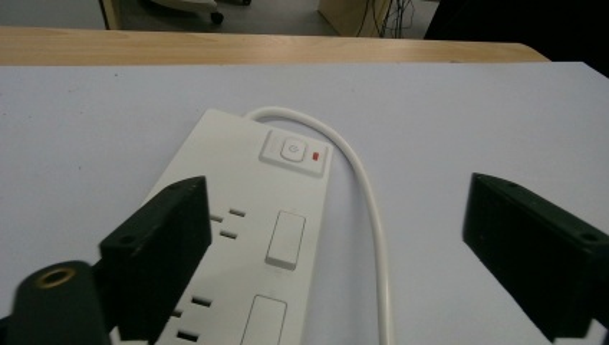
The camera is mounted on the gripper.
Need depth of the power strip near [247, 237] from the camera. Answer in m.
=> About 0.145 m
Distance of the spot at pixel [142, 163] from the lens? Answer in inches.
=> About 7.4 in
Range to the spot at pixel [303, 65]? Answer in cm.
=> About 30.7 cm
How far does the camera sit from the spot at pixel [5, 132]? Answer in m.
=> About 0.180 m
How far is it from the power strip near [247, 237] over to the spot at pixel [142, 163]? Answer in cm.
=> About 9.1 cm
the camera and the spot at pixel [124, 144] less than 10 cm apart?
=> No
